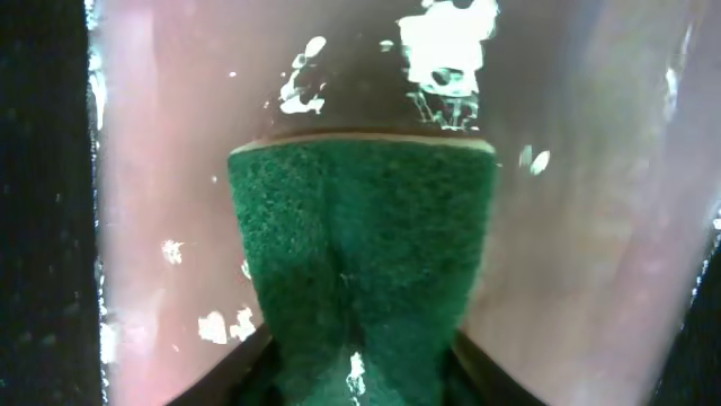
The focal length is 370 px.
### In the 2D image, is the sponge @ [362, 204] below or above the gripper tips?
Above.

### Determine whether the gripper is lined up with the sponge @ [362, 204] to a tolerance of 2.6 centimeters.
No.

